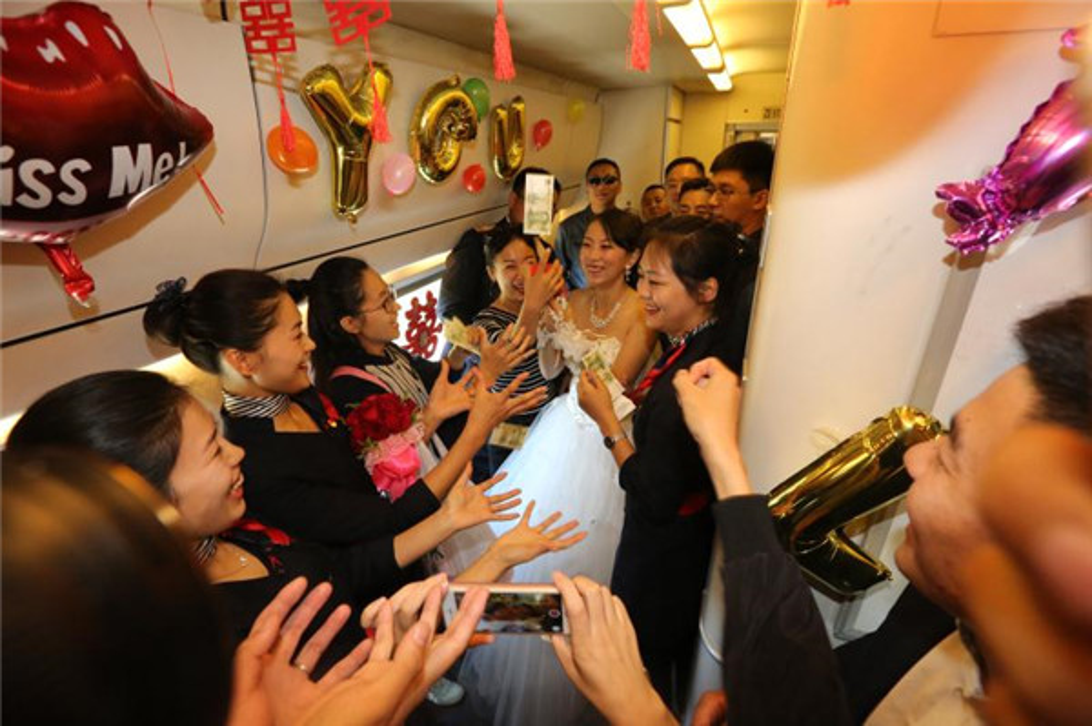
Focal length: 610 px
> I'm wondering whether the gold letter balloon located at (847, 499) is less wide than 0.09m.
no
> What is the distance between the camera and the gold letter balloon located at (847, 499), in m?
I'd say 0.89m.
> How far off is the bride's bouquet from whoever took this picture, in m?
I'd estimate 1.41m.
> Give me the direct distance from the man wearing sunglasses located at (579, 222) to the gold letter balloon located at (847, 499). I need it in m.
Around 2.48m.
